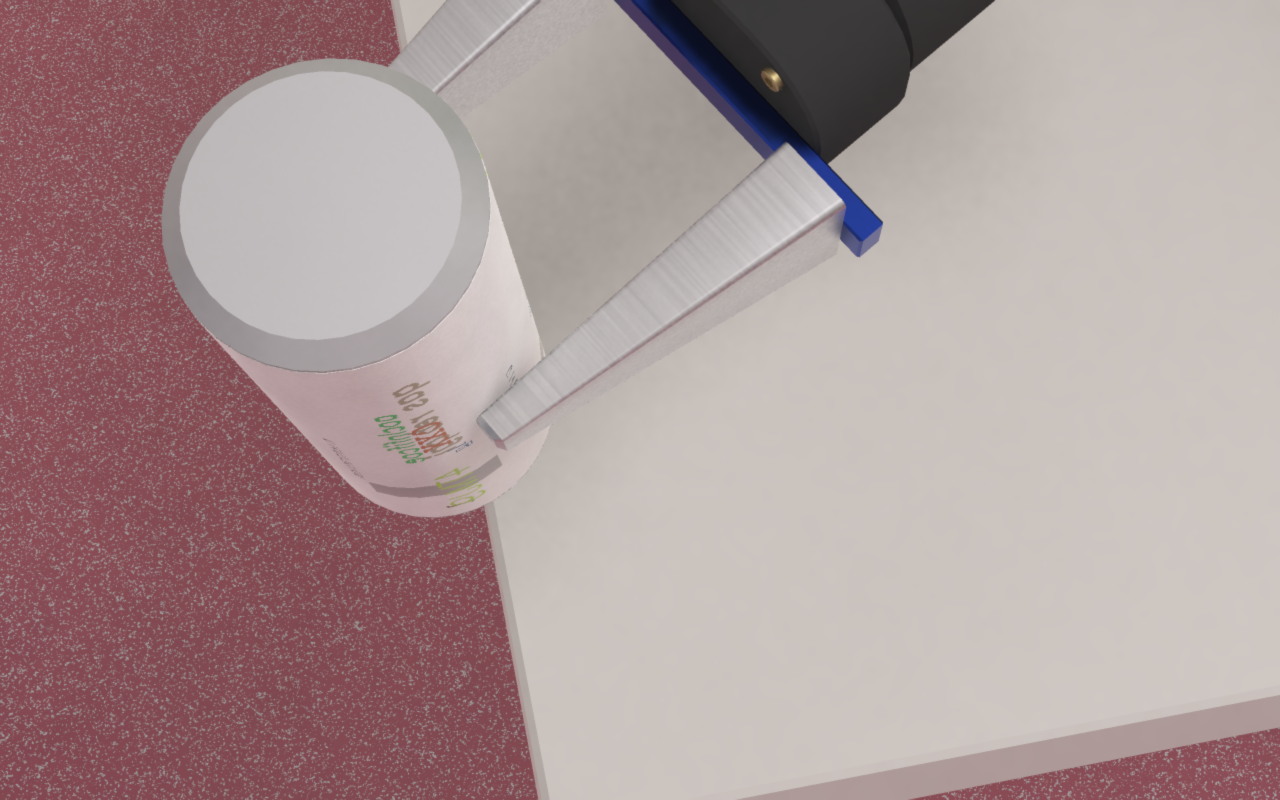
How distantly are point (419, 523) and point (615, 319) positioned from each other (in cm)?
112.3

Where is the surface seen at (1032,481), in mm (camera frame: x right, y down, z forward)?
(114, 24, 561)

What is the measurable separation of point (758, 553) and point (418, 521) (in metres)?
0.942

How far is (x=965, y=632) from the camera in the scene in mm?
535

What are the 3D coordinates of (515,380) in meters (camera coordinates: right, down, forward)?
(-0.024, -0.004, 0.369)

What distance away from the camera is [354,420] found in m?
0.334

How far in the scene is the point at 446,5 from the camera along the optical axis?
0.373 meters

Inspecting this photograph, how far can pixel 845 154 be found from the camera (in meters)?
0.628

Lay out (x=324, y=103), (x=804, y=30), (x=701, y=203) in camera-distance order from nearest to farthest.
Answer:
(x=324, y=103) < (x=804, y=30) < (x=701, y=203)

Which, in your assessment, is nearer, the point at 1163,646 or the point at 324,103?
the point at 324,103

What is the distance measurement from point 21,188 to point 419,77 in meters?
1.359

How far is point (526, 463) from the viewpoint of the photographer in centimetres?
42.0

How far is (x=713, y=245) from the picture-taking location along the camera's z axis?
1.176ft

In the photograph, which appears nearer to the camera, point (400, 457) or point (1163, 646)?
point (400, 457)

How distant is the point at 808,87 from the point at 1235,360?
27.7 centimetres

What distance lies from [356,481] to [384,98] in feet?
0.374

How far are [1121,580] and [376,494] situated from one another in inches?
9.36

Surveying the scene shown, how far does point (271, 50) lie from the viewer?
1.725 meters

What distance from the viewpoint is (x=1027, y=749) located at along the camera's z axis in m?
0.523

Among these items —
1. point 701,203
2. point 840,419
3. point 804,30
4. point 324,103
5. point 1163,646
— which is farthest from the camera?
point 701,203

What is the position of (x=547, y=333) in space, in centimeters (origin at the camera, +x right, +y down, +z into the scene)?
(-2.8, -2.0, 58.8)

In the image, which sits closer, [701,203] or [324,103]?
[324,103]

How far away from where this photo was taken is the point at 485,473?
40.0 centimetres
